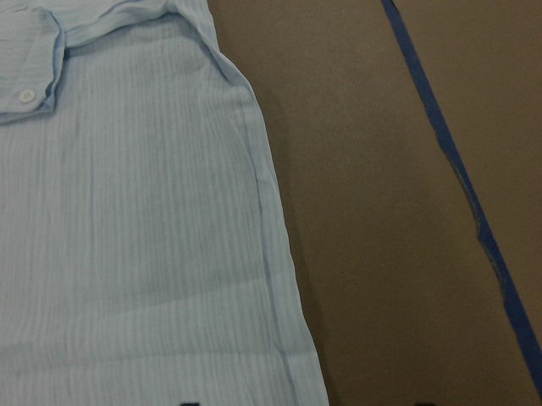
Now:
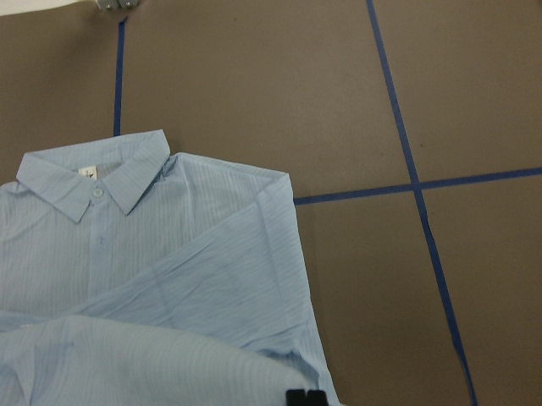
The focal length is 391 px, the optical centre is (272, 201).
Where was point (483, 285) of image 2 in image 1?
[482, 57]
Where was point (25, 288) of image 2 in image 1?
out of view
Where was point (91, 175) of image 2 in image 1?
out of view
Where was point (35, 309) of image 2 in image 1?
out of view
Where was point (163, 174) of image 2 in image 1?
out of view
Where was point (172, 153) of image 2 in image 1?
out of view
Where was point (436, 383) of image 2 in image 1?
[415, 205]
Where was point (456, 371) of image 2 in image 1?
[447, 183]
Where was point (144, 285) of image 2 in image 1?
out of view
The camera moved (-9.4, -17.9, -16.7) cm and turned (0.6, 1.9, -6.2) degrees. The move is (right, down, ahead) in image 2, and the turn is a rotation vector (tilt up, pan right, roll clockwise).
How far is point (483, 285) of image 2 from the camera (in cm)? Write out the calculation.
In image 1: (482, 57)
Lens distortion: small
Without the rotation = (482, 57) rotated by (-0.6, -1.9, 6.2) degrees = (479, 86)
Shift in y = 86 - 285 = -199 px
Pixels from centre = 86 - 201 = -115 px
Depth = (focal length · move down - pixels from centre · move ahead) / shift = (391 · (-17.9) - (-115) · (-16.7)) / (-199) = (-6998.9 - 1920.5) / (-199) = -8919.4 / (-199) = 44.8 cm
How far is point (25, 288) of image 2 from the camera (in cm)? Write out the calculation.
In image 1: out of view, so can't triangulate
Depth ≈ 48.0 cm
